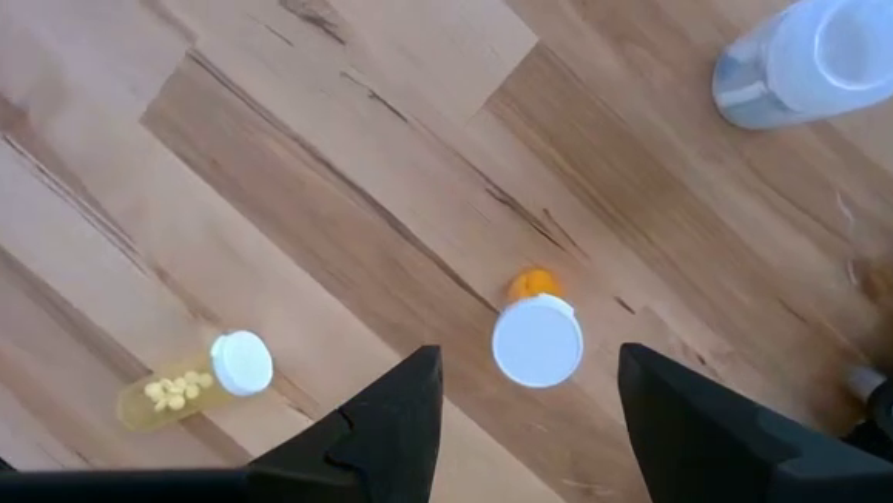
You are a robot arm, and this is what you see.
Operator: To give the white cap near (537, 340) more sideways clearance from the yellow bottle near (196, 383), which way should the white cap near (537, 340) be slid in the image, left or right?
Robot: Right
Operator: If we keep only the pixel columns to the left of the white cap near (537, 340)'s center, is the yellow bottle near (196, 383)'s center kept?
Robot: Yes
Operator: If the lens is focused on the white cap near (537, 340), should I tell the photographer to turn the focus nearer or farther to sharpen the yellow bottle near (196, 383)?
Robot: Farther
